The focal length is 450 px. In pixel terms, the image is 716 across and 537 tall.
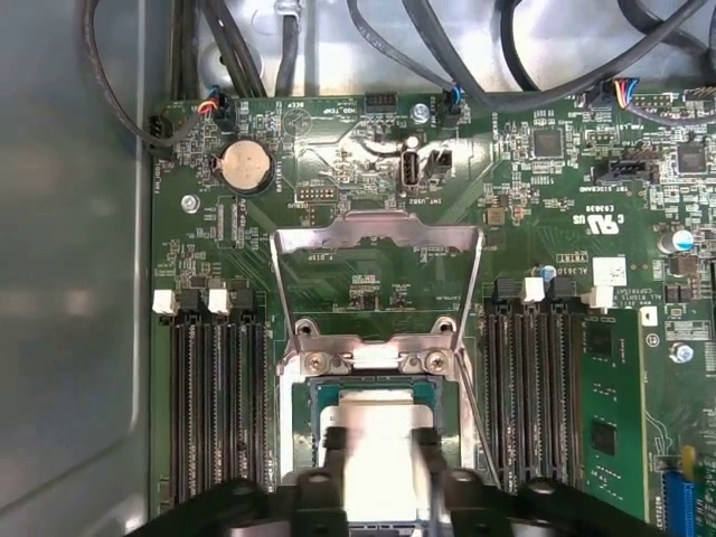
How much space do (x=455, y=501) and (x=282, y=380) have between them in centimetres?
9.1

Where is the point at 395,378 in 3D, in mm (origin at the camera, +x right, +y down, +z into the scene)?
(15, 40, 171)

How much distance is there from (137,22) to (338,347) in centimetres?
15.0

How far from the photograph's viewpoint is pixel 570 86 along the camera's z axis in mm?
172

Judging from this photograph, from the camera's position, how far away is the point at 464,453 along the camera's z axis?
171mm

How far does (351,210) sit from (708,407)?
160 mm

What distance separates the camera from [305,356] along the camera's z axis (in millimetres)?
172

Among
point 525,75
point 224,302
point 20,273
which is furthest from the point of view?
point 525,75

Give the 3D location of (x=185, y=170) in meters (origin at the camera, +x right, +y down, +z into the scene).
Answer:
(-0.070, -0.042, 0.182)

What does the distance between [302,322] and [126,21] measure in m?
0.133

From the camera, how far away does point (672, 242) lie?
16.8 cm

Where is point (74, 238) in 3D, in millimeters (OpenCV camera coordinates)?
(-88, -11, 137)

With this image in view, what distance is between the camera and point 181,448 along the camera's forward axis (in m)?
0.173

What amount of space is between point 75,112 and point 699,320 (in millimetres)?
238

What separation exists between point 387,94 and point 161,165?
0.097 meters

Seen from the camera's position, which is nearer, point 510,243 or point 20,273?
point 20,273

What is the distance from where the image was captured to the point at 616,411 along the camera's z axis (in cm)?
14.9

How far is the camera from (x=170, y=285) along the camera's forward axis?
17.9 cm

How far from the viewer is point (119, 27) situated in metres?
0.162

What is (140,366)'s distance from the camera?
0.565 feet

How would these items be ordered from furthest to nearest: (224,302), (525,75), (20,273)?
(525,75)
(224,302)
(20,273)

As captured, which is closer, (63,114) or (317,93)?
(63,114)

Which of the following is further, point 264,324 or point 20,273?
point 264,324
